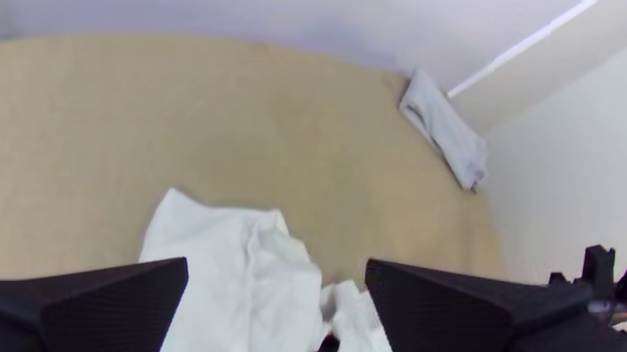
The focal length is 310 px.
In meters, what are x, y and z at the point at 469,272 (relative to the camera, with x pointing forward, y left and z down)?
(0.590, -0.351, 0.206)

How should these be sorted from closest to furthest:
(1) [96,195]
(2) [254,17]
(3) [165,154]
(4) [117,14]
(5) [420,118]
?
(1) [96,195]
(3) [165,154]
(4) [117,14]
(2) [254,17]
(5) [420,118]

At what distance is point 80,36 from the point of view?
1.016ft

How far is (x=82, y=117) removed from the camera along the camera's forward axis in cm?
28.4

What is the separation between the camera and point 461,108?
1.10 meters

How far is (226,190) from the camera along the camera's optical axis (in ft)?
1.18

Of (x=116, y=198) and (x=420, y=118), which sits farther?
(x=420, y=118)

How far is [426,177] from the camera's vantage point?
1.978ft

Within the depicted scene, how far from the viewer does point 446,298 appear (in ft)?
0.21

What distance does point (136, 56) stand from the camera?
35.1 centimetres

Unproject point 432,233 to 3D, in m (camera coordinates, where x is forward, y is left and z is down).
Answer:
(0.553, -0.232, 0.108)

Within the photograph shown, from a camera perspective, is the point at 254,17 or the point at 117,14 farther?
the point at 254,17

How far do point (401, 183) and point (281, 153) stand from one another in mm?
246

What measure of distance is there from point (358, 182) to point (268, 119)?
0.562ft

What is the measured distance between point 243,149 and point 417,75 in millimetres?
489

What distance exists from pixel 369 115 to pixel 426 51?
388 millimetres

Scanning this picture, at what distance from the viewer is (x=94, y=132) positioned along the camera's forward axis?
28.7 centimetres

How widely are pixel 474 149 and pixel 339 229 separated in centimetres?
50.4

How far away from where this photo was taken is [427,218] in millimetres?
560

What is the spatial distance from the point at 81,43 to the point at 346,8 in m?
0.49

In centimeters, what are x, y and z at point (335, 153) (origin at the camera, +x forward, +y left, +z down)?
(48.0, -3.4, -3.6)

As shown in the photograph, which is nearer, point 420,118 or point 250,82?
point 250,82

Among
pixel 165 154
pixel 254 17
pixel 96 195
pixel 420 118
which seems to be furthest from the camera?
pixel 420 118
